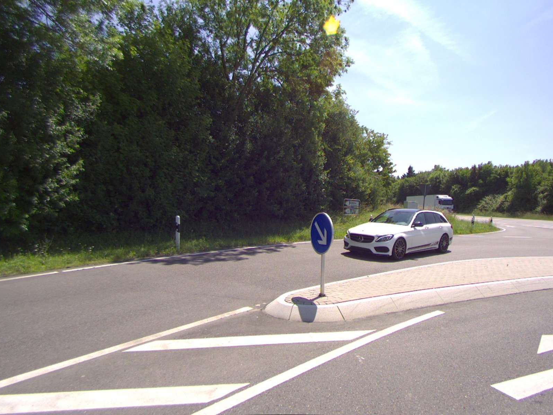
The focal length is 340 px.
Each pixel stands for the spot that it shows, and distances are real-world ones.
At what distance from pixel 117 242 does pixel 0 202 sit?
11.0ft

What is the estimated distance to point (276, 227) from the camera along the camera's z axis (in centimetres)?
1654

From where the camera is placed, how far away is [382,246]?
10.2 meters

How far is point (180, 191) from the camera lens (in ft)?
44.8

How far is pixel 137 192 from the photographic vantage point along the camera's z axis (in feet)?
38.9

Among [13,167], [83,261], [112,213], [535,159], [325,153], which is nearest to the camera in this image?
[83,261]

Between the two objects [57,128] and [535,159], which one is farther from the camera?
[535,159]

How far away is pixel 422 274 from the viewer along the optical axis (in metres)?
6.76

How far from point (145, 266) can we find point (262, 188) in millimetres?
8725

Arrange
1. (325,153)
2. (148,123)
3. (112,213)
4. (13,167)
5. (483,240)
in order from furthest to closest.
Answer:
(325,153) → (483,240) → (148,123) → (112,213) → (13,167)

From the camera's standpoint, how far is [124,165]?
1213 centimetres

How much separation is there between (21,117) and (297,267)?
26.0 feet

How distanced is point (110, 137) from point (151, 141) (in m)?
1.36

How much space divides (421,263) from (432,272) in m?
1.29

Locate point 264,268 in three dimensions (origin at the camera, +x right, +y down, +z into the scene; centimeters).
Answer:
(-26, 135, 788)

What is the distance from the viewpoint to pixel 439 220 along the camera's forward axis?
11.8 m

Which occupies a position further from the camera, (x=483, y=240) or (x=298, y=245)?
(x=483, y=240)

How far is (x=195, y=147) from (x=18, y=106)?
5.89 meters

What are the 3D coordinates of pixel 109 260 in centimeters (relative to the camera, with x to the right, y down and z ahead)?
(-412, 125, 848)

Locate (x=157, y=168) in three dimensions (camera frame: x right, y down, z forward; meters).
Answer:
(-4.38, -1.39, 12.68)

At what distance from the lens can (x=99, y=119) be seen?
11.6 m

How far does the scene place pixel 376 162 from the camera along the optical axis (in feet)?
104
